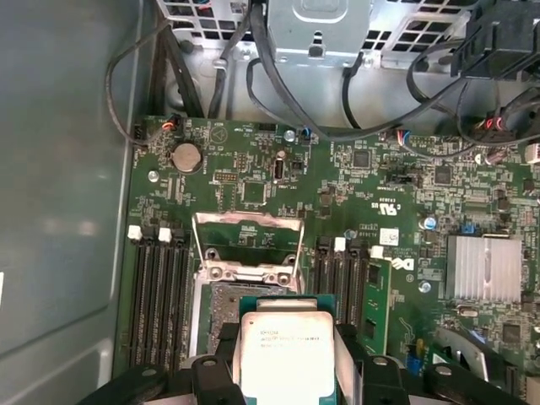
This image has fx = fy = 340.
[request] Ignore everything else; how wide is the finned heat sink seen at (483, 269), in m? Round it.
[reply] I'd estimate 0.05 m.
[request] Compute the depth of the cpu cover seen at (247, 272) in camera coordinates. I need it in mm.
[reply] Estimated at 224 mm.
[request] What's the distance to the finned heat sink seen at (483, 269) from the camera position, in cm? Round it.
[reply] The depth is 22 cm.
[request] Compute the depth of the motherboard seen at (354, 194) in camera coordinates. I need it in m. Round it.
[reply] Somewhere near 0.23 m.
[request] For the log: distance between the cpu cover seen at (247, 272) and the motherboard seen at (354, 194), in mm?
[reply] That's roughly 92 mm.
